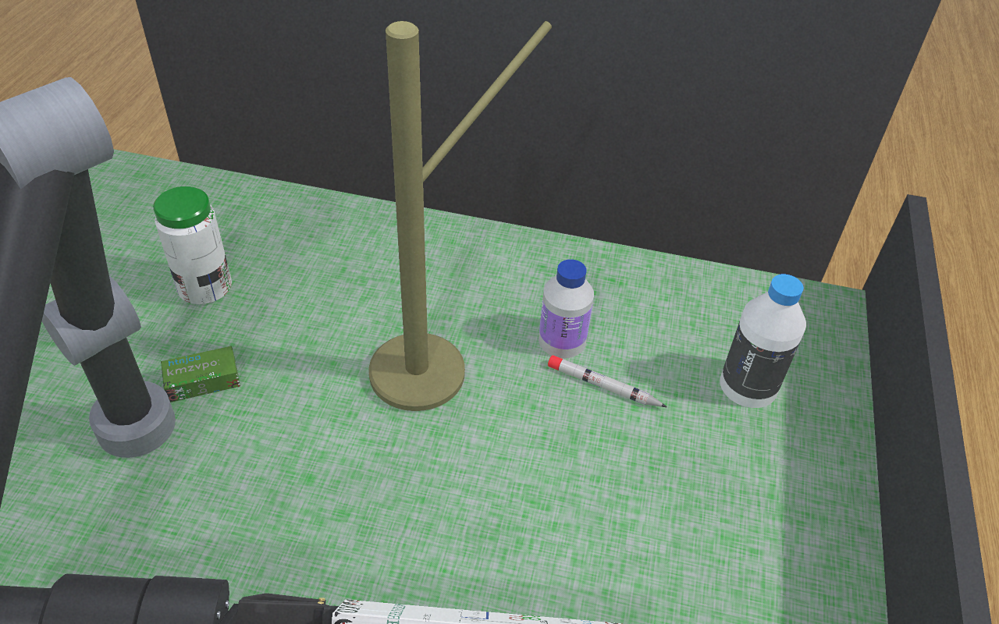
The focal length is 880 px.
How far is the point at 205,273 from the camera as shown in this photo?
3.161ft

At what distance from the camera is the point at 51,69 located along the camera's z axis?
113.31 inches

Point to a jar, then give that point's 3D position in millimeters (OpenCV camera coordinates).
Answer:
(192, 244), at (-324, -71, 930)

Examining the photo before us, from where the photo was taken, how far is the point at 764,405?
3.047ft

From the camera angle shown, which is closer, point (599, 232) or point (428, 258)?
point (428, 258)

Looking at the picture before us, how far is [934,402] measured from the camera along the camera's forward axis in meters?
0.765

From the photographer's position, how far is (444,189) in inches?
57.11

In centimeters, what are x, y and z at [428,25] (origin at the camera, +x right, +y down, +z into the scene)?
(-10.1, -40.5, 124.5)

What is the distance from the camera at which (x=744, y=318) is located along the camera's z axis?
2.858 feet

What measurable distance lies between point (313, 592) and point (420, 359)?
253mm

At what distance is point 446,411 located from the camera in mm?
909

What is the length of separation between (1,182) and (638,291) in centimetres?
69.0

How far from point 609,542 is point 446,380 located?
0.777 ft

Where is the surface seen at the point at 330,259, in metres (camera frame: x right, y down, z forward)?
(-0.203, -0.063, 1.059)

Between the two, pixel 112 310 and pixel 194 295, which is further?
pixel 194 295

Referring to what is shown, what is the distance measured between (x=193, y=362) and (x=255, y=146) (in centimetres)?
66.8

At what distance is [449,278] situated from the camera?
1044 millimetres

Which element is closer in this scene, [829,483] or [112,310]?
[112,310]
